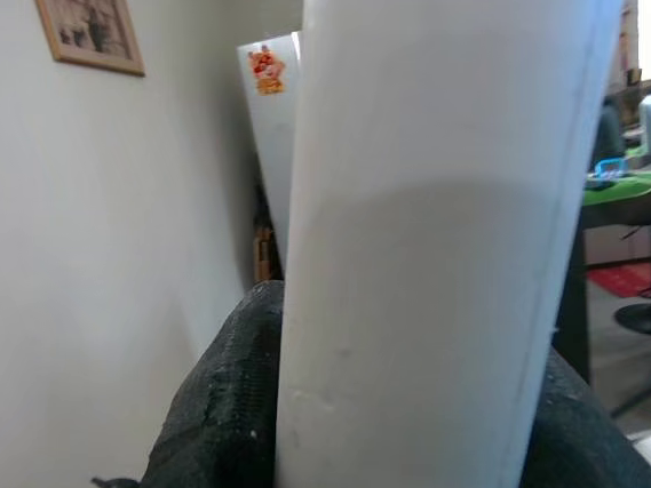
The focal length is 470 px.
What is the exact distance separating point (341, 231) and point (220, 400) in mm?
27

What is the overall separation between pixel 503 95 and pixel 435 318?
0.093 ft

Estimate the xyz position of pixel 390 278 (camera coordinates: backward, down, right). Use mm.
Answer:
(-60, 4, 8)

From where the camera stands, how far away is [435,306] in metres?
0.060

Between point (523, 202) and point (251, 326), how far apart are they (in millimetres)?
43

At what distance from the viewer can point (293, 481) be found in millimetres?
60

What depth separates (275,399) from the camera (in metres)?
0.064

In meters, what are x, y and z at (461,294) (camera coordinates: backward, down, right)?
(-0.060, 0.006, 0.017)

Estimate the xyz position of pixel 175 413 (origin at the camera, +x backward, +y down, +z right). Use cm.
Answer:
(-6.4, 2.3, -2.0)

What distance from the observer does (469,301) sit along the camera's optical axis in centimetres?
6.0

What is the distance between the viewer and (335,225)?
62mm

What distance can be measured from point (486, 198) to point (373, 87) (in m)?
0.019

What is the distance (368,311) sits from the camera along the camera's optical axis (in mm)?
62

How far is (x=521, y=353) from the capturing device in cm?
6.3

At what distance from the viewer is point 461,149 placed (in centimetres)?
5.3

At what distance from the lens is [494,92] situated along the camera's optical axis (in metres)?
0.051

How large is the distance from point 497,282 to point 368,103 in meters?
0.028
